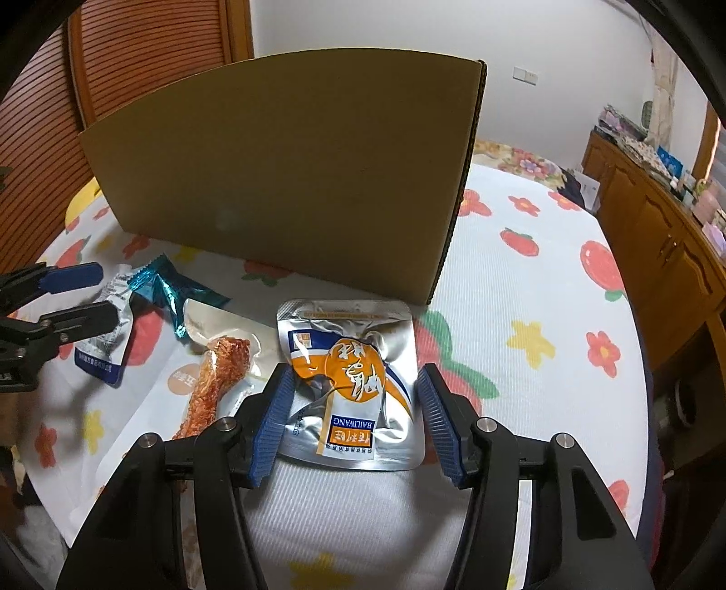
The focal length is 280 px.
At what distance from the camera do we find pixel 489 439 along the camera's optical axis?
0.068 metres

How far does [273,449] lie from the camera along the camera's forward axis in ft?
0.271

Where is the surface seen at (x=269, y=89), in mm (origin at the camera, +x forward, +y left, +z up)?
(79, 32, 79)

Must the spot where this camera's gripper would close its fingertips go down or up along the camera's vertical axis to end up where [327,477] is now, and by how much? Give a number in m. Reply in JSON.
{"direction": "down", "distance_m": 0.036}

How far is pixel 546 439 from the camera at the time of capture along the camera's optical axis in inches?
3.96

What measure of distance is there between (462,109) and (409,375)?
10.9 cm

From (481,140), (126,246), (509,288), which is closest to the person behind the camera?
(509,288)

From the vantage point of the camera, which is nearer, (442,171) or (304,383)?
(442,171)

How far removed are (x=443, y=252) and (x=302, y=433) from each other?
0.323 ft

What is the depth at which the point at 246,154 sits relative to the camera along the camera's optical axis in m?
0.107

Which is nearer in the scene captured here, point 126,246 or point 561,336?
point 561,336

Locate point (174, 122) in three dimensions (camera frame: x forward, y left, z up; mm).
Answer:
(98, 92, 90)

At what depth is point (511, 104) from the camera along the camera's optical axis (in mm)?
1334

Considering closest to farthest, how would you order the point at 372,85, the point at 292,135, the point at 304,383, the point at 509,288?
the point at 372,85, the point at 292,135, the point at 304,383, the point at 509,288

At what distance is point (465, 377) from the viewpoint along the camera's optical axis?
0.125 meters

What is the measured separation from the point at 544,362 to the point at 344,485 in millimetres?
121

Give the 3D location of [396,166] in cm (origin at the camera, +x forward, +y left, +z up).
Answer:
(9.4, -1.5, 5.0)

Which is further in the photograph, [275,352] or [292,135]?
[275,352]

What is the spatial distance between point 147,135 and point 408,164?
0.486 ft

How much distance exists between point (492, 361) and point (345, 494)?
96mm

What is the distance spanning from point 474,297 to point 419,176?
9.0 cm

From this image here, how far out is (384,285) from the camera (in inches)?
5.86

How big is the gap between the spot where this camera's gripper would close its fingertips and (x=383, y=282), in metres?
0.052

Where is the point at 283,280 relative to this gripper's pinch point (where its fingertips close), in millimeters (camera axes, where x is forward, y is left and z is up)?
(36, 45, 49)

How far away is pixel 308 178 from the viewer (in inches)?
4.33

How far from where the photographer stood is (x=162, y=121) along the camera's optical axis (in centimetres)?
9.8

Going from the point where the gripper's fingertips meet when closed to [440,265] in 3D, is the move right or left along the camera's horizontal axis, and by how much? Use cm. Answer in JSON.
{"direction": "right", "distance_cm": 3.9}
